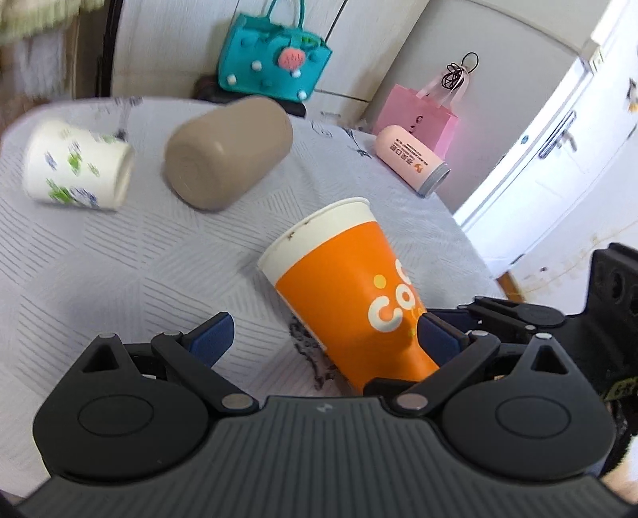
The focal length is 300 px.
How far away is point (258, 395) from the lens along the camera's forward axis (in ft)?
0.52

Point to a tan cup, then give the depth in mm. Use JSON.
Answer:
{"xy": [227, 152], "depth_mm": 197}

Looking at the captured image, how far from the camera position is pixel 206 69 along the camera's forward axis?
77.5cm

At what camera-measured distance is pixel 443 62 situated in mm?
874

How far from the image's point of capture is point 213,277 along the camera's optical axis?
198 millimetres

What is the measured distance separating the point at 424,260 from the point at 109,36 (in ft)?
3.47

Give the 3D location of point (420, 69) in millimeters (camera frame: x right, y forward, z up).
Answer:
(386, 965, 691)

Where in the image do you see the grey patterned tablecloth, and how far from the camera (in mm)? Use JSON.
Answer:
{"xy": [120, 255], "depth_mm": 173}

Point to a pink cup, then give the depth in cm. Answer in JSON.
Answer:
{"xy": [415, 159], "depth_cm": 38.7}

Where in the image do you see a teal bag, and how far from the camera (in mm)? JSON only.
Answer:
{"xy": [275, 52], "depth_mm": 655}

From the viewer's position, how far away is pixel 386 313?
0.516 ft

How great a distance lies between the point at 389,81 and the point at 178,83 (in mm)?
844

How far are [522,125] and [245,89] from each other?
0.81 m

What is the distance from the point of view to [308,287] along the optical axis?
0.17 m

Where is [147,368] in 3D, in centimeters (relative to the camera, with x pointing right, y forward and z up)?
(-5.9, 8.1, -4.1)

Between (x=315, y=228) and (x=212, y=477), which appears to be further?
(x=315, y=228)

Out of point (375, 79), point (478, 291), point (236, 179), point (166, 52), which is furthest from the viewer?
point (375, 79)

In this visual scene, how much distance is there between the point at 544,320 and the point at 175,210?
29.5 centimetres

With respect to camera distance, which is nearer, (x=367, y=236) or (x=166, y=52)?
(x=367, y=236)

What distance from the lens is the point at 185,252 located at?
200 millimetres

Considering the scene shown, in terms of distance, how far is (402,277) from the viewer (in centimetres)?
17.4
